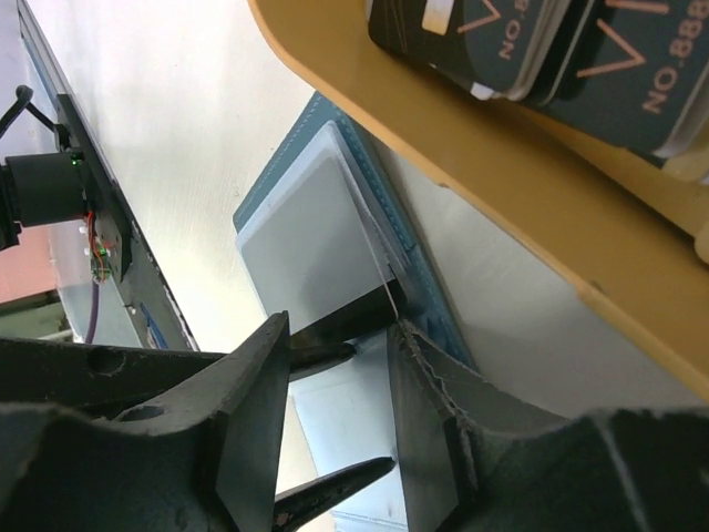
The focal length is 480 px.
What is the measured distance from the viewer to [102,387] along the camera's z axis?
12.1 centimetres

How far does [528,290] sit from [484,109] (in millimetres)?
45

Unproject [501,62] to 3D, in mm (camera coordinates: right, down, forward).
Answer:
(25, -34, 81)

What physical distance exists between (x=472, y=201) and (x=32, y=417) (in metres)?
0.058

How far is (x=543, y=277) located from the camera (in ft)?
0.370

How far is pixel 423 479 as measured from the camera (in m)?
0.085

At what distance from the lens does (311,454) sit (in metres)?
0.220

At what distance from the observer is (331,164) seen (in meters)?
0.153

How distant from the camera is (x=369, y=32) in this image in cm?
11.1

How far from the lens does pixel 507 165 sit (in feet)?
0.267

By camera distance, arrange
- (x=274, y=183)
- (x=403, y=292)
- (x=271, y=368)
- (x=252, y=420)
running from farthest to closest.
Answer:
(x=274, y=183) → (x=403, y=292) → (x=271, y=368) → (x=252, y=420)

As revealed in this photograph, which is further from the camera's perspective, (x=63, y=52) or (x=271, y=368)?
(x=63, y=52)

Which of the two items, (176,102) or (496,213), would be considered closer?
(496,213)

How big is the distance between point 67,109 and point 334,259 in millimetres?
418

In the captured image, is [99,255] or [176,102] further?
[99,255]

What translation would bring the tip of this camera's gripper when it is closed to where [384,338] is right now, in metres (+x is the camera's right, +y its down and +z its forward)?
(0.015, 0.006, 0.005)

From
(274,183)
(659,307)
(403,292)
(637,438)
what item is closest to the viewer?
(637,438)

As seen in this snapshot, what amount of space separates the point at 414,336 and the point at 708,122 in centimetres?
7.4

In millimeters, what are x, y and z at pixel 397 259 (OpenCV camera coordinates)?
(12, -2, 141)

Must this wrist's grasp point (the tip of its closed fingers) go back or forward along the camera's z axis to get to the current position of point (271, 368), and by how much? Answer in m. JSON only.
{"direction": "back", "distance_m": 0.043}

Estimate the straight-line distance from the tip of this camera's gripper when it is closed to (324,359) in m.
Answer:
0.017

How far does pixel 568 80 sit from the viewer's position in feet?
0.246

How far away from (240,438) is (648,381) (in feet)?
0.271

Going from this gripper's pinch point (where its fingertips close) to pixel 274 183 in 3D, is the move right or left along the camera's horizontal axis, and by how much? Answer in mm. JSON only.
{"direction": "left", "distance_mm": 27}

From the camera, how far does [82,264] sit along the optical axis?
1.985 ft

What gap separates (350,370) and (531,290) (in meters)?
0.080

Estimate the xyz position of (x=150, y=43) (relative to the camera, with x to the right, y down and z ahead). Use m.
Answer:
(-0.116, -0.126, 0.267)
